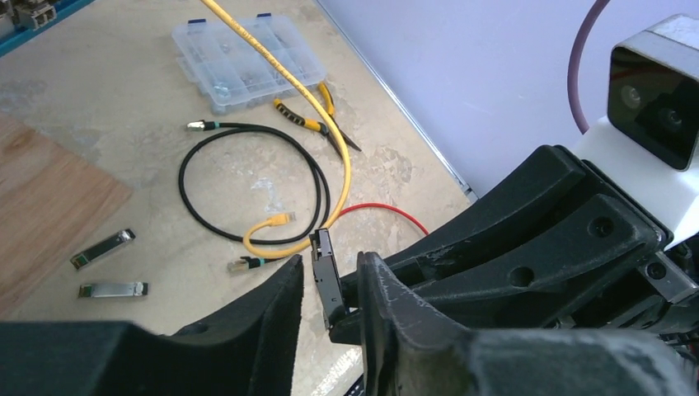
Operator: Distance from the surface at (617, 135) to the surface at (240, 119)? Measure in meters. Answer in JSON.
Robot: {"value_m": 0.477}
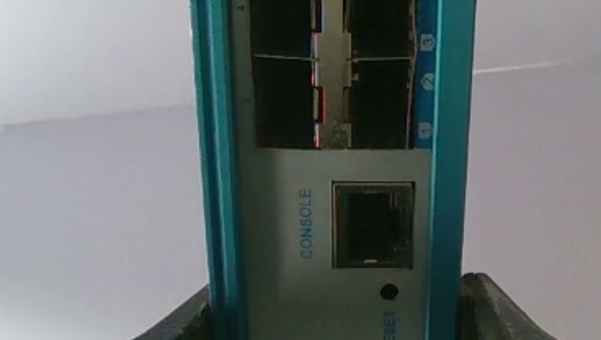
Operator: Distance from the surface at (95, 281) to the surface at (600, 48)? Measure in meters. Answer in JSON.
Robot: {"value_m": 0.559}
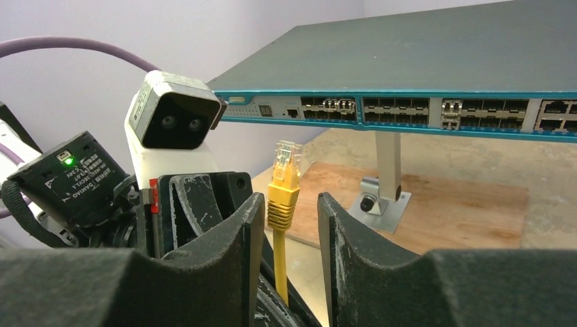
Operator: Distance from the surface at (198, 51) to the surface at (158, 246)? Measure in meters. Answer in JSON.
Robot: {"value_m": 0.595}
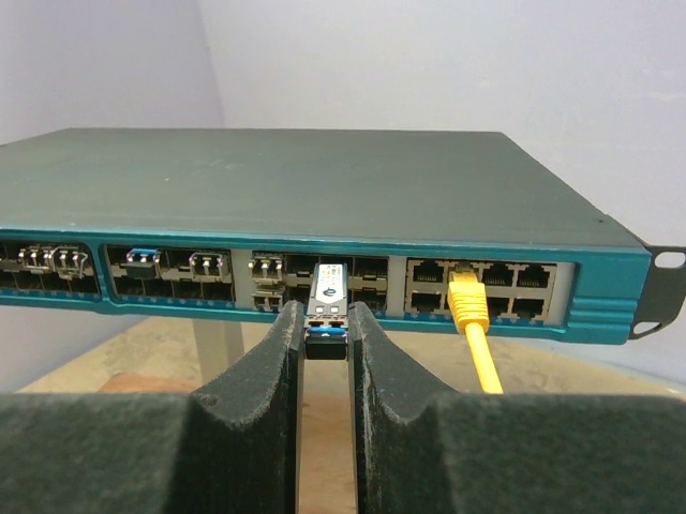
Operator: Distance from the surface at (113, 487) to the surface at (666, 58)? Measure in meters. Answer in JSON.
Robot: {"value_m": 0.521}
